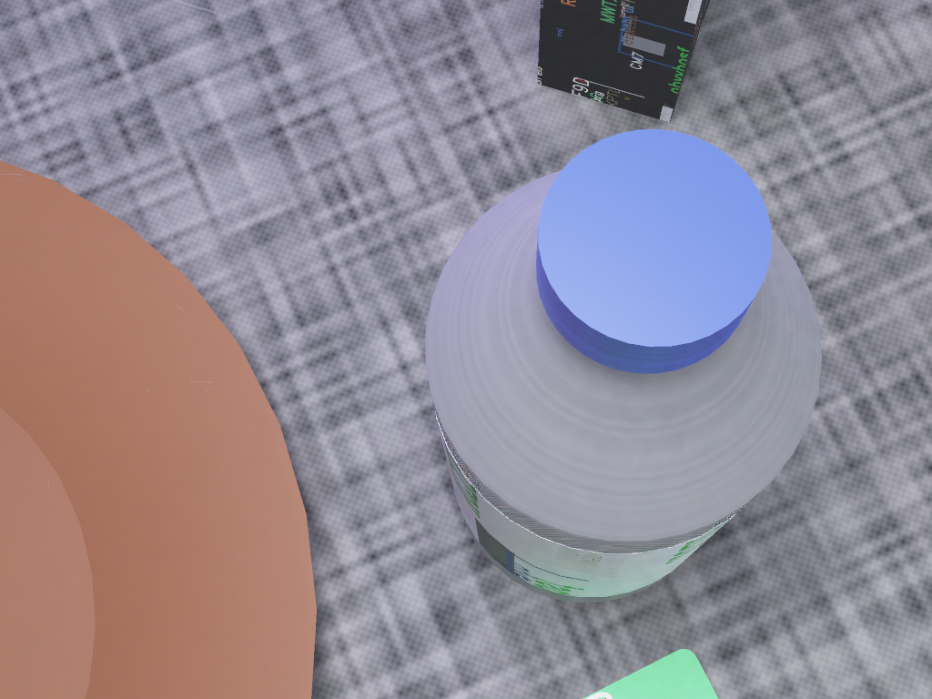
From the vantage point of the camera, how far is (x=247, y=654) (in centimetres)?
29.4

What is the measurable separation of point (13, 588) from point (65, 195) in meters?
0.10

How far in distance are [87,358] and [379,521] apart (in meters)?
0.09

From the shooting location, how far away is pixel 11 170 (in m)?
0.33

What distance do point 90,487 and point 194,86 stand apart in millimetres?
115

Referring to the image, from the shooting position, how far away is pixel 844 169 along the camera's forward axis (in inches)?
13.28

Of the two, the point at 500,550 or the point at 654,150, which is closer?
the point at 654,150

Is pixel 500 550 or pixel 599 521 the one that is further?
pixel 500 550

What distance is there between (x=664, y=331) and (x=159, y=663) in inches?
7.33

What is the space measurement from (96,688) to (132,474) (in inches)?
2.03

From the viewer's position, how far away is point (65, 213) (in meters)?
0.33

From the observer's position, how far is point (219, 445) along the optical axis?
12.15 inches

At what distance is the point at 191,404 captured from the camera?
312 millimetres

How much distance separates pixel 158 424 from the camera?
31.2 cm

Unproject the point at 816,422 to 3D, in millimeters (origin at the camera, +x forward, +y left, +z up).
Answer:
(318, -89, -18)

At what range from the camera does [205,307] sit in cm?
31.7

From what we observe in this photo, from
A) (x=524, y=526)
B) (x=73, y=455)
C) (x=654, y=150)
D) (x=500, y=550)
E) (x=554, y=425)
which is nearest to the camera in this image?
(x=654, y=150)

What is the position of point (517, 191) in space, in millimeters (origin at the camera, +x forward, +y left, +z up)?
(216, -9, 27)

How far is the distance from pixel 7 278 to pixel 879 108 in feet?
0.77

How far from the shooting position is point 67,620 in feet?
1.01

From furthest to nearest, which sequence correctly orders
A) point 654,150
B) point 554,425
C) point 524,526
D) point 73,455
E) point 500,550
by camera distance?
point 73,455 → point 500,550 → point 524,526 → point 554,425 → point 654,150

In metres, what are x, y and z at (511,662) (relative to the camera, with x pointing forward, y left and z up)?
(0.305, -0.011, -0.075)
